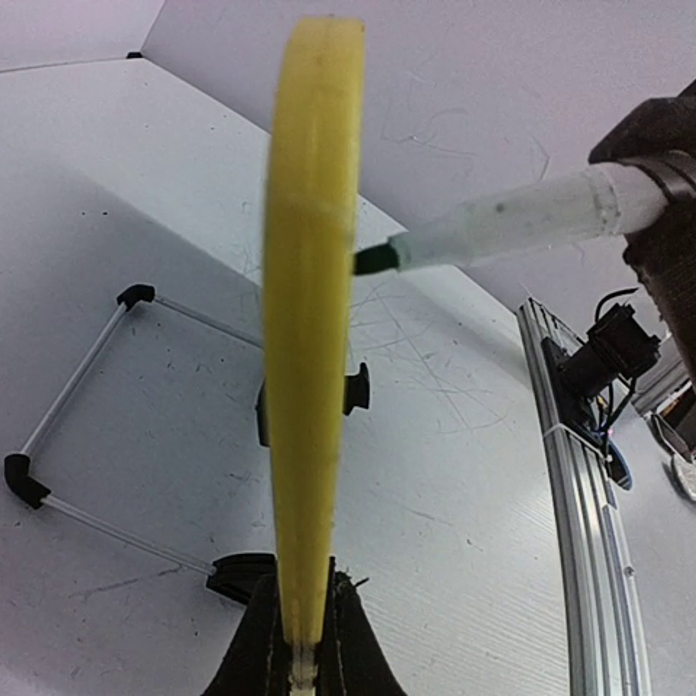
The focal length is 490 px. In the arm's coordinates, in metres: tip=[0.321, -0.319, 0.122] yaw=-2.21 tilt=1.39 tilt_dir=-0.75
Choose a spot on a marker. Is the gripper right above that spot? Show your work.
Marker: at (509, 224)
Spot straight below the gripper: (157, 681)
Error right in the picture: about -0.016 m, after correcting for the viewing angle (in raw pixels, the point is right of the landing spot)
Error up in the picture: about 0.011 m
Picture right, in the arm's axes = (cos(yaw), sin(yaw)) = (cos(-2.21), sin(-2.21)) = (-0.597, -0.803)
Picture up, in the arm's axes = (-sin(yaw), cos(yaw)) = (0.803, -0.597)
Move = error right * picture right + error up * picture up = -0.016 * (-0.597, -0.803) + 0.011 * (0.803, -0.597) = (0.018, 0.006) m
Goal = tip + move = (0.321, -0.319) + (0.018, 0.006) = (0.339, -0.313) m
Distance to move = sqrt(0.018^2 + 0.006^2) = 0.019 m
Lined up (within 0.02 m)? 0.019 < 0.02, so yes
